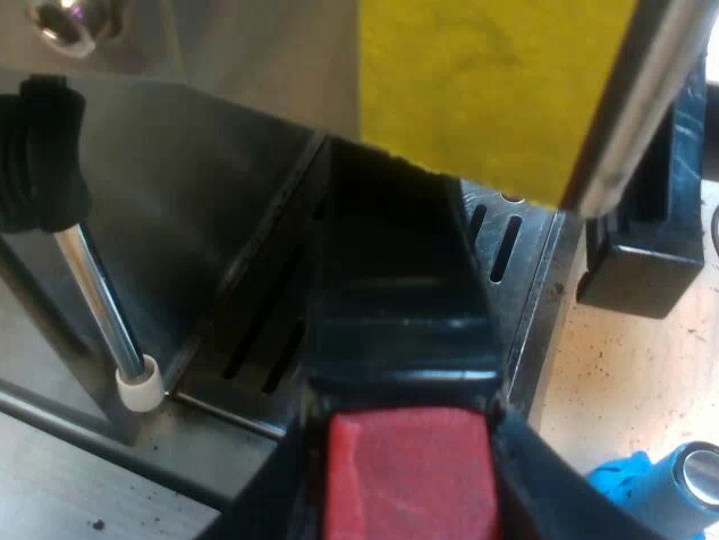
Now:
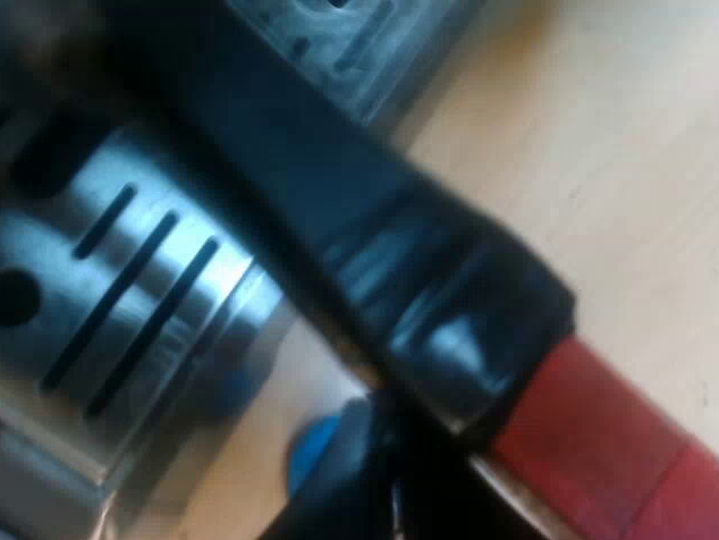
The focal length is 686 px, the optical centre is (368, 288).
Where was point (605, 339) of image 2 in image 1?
out of view
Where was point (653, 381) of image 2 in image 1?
out of view
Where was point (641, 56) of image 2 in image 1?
out of view
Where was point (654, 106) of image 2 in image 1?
out of view
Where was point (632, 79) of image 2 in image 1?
out of view
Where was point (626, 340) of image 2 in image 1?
out of view
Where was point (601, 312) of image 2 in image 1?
out of view
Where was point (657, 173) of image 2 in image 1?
out of view
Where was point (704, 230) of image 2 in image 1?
out of view
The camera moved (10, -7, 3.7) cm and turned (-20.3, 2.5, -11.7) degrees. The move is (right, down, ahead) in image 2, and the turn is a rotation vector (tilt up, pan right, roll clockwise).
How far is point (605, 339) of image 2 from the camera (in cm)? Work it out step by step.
Match in image 1: out of view, so can't triangulate
Depth ≈ 30.0 cm
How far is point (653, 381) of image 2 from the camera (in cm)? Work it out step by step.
Match in image 1: out of view, so can't triangulate
Depth ≈ 30.0 cm
